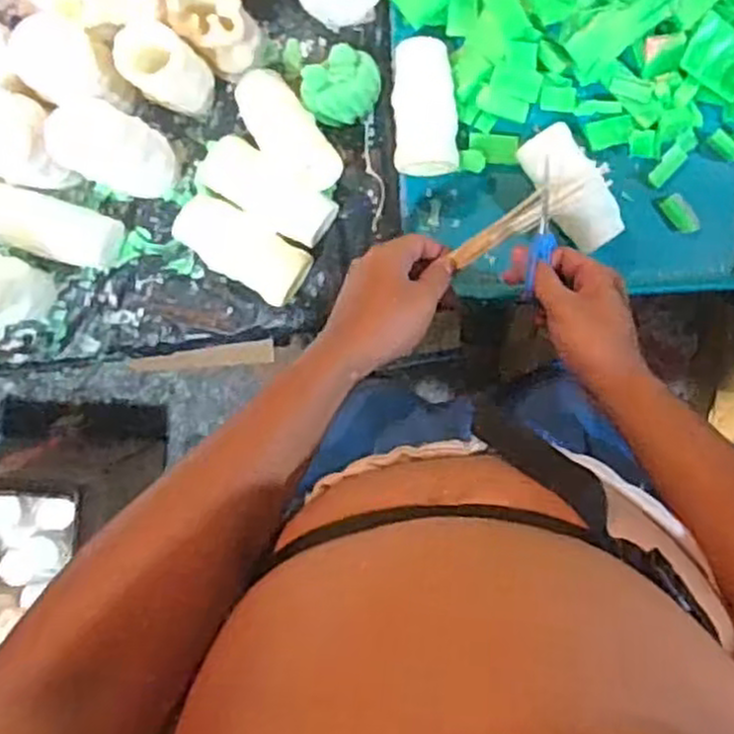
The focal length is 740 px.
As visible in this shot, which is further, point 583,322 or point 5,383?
point 5,383

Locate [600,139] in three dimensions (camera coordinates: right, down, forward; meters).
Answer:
(0.215, -0.210, 0.640)

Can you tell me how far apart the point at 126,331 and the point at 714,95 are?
57.0 centimetres

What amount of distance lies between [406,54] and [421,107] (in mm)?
49

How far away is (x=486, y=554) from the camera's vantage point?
372 millimetres

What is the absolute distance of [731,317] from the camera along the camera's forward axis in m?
1.14

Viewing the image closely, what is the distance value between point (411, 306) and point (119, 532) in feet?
0.78

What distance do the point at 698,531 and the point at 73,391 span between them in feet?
3.97

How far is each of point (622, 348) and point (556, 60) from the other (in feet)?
0.94

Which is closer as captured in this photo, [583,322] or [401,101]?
[583,322]

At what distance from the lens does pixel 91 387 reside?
142.7cm

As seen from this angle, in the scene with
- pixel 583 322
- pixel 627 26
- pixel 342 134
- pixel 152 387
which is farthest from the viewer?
pixel 152 387

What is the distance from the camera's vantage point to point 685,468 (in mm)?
460

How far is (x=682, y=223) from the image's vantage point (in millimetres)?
632

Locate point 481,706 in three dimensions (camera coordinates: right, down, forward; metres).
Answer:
(0.046, 0.127, 0.296)

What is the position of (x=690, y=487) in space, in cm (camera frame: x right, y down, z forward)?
(20.6, 7.5, 45.4)

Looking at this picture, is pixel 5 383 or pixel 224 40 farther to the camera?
pixel 5 383

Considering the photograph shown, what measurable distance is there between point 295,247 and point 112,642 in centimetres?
37.2

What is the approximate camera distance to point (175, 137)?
27.63 inches

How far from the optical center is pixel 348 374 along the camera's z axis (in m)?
0.52

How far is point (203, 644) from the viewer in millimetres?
430

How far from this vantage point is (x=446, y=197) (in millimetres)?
672

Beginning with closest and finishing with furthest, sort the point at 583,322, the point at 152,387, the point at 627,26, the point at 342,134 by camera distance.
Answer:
the point at 583,322
the point at 627,26
the point at 342,134
the point at 152,387
